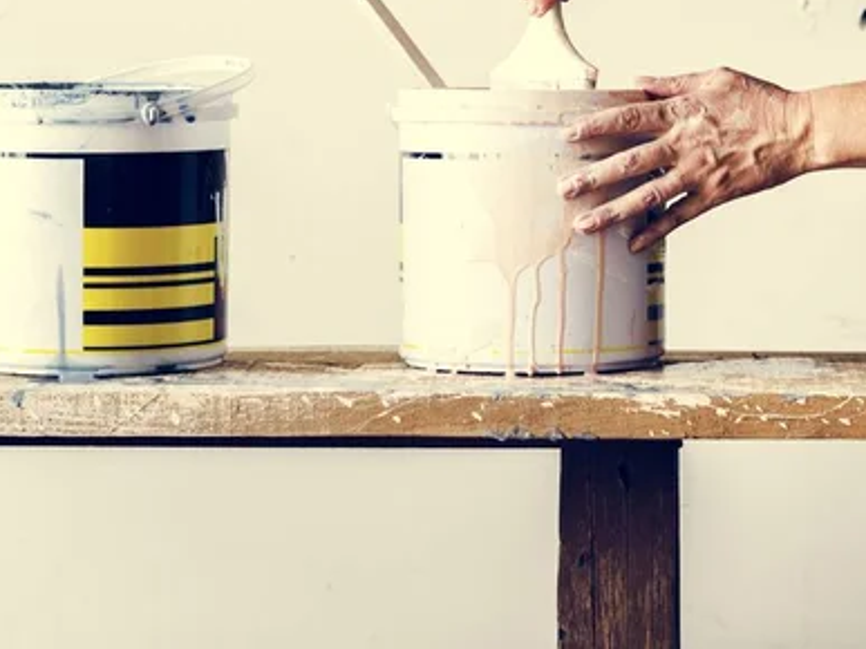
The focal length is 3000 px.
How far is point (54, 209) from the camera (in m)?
2.10
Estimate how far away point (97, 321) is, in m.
2.11
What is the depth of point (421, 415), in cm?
201.0
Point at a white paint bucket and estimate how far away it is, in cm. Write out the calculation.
Location: (97, 220)
Endpoints: (36, 374), (157, 63)
Span in pixels = sqrt((157 - 36)^2 + (374 - 63)^2) = 334 px
Actual span: about 23.5 cm
Depth = focal length * actual span / span in pixels = 3000 * 23.5 / 334 = 211.1 cm
